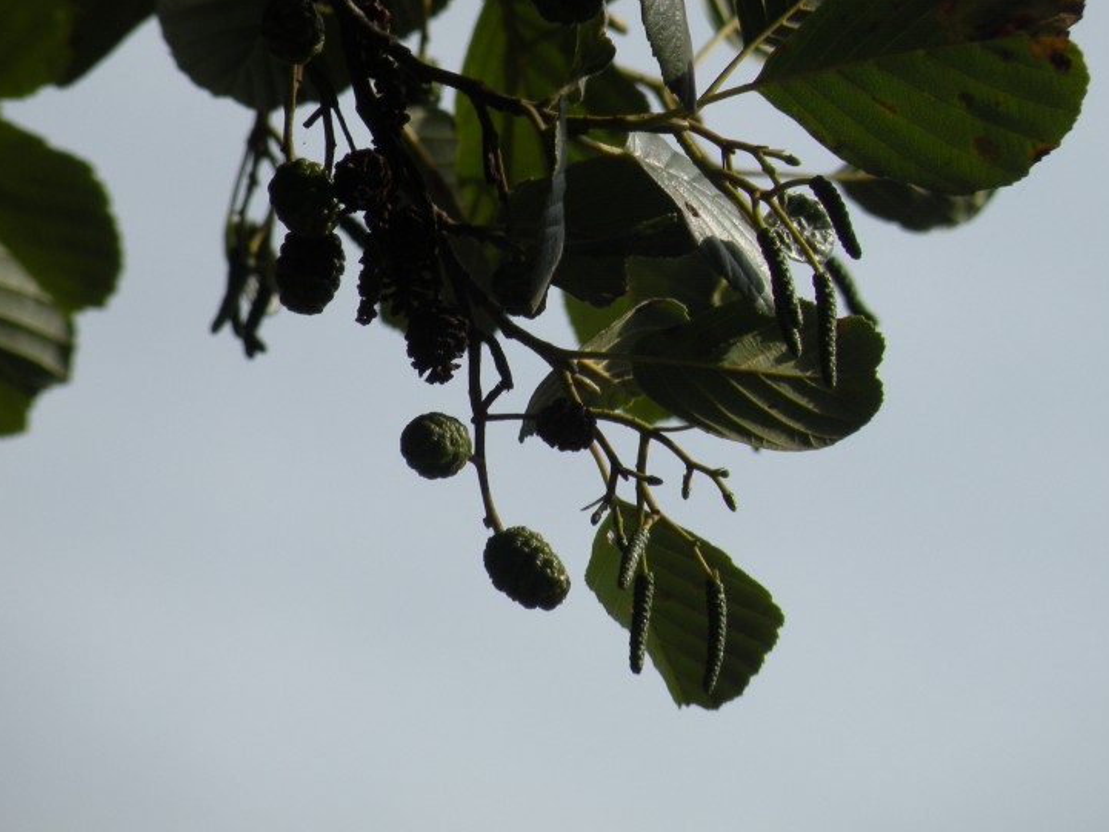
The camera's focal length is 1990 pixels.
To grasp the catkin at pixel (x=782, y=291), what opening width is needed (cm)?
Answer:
0.4
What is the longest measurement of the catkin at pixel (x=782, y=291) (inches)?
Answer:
0.8
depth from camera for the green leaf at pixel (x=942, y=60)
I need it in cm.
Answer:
34.8
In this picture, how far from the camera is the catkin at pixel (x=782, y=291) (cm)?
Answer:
32.3
